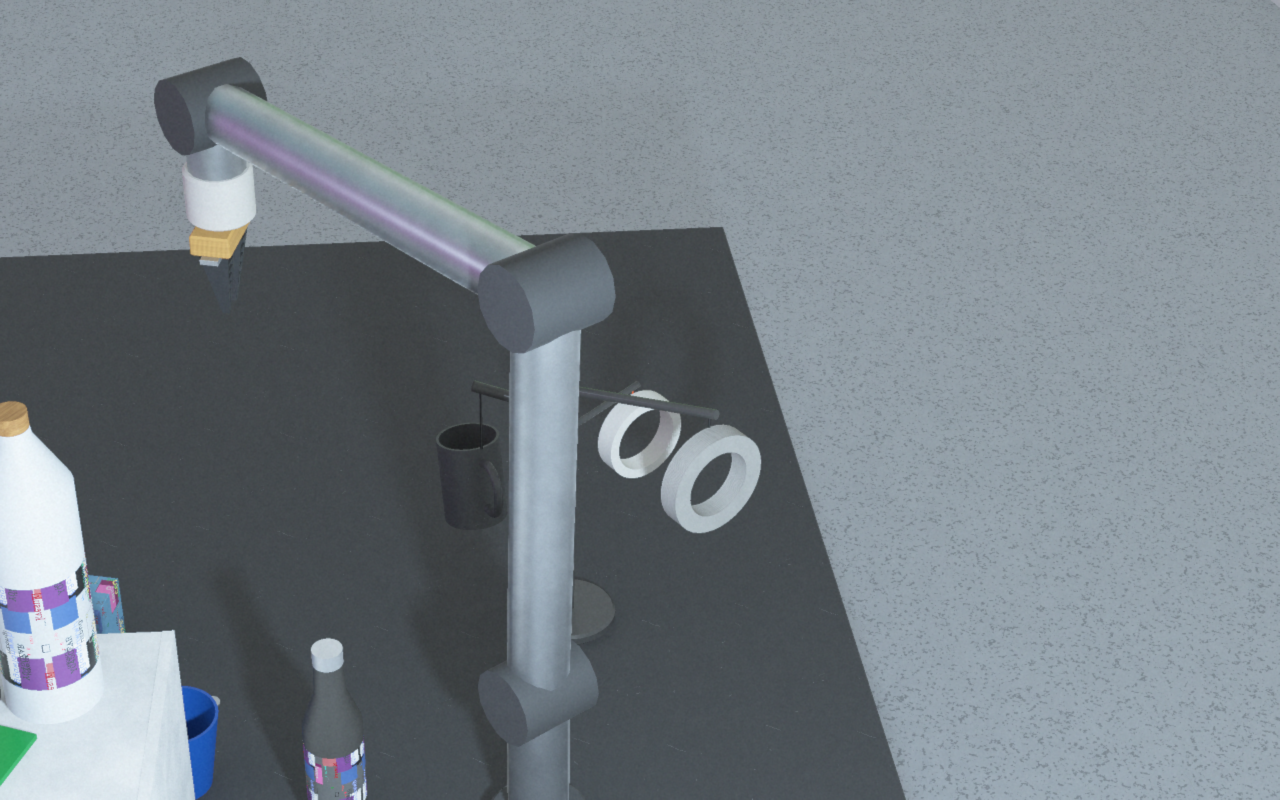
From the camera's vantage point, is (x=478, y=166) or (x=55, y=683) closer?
(x=55, y=683)

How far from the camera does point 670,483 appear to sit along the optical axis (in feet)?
7.332

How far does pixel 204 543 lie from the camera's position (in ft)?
8.572

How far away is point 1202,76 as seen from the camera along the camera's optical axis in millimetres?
5414

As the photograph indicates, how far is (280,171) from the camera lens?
6.849 ft

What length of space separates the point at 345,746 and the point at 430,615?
0.381 m

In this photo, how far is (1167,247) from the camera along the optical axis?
15.440 feet

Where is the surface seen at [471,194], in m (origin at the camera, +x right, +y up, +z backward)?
(-0.372, 0.453, -4.825)

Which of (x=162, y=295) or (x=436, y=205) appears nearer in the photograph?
(x=436, y=205)

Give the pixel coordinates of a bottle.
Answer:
(332,731)

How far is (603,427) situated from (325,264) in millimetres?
891

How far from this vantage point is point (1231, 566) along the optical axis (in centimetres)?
379.2

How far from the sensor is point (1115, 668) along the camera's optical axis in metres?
3.562

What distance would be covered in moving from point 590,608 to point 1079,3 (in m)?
3.704

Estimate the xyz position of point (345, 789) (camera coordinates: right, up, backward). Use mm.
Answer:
(-293, -388, -2177)

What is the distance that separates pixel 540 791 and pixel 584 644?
34.3cm

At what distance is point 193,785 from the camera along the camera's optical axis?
2244 mm
